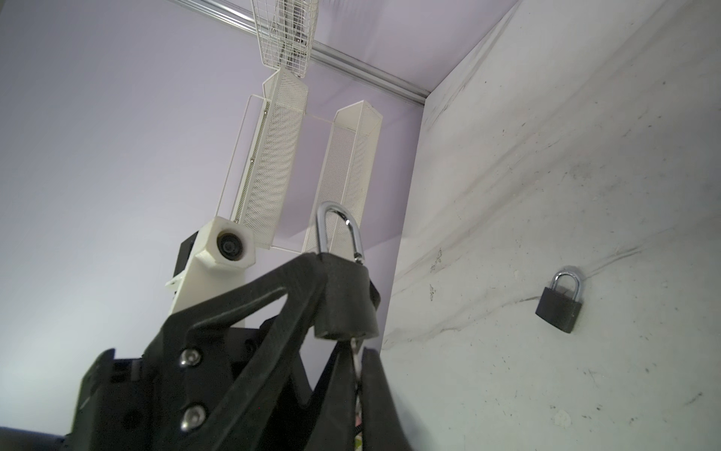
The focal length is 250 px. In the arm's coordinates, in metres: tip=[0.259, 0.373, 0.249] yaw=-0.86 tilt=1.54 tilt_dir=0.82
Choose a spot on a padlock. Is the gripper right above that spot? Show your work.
Padlock: at (559, 309)
Where the gripper would land: (353, 363)
Gap right in the picture ≈ -0.035 m, ignoring height (the point only appears right of the landing spot because of the viewpoint)
Gap up in the picture ≈ 0.100 m
Picture right, in the arm's axes = (cos(yaw), sin(yaw)) = (cos(-0.86), sin(-0.86)) = (0.652, -0.758)
Picture up, in the arm's axes = (-sin(yaw), cos(yaw)) = (0.758, 0.652)
Move = gap right · picture right + gap up · picture up = -0.035 · (0.652, -0.758) + 0.100 · (0.758, 0.652) = (0.053, 0.092) m
Goal = tip + move = (0.259, 0.373) + (0.053, 0.092) = (0.312, 0.465) m
Distance to move = √(0.053² + 0.092²) = 0.106 m
Lined up (within 0.02 m)? 0.106 ≥ 0.02, so no
